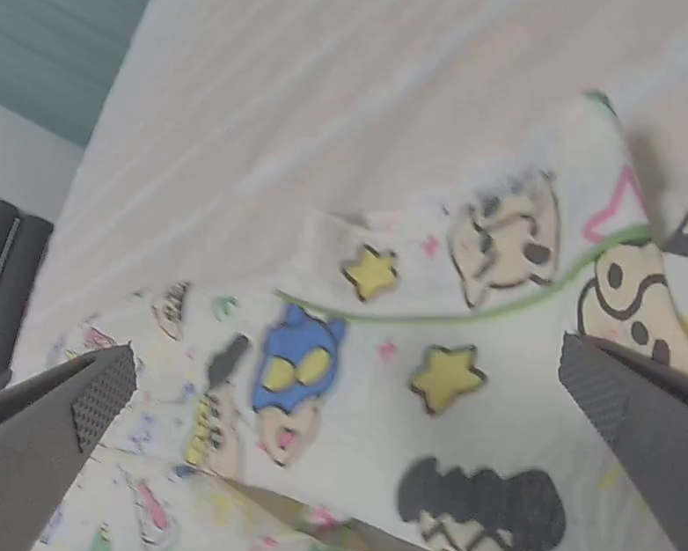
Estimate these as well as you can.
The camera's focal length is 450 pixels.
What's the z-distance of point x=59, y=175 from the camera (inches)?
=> Looks like 82.3 inches.
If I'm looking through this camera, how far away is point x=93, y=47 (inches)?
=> The depth is 66.5 inches.
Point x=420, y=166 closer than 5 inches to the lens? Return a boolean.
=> False
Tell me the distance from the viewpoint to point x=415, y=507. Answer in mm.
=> Approximately 109 millimeters.
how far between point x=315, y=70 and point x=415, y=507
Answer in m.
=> It comes to 0.249 meters.
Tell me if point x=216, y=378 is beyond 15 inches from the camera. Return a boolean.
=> False
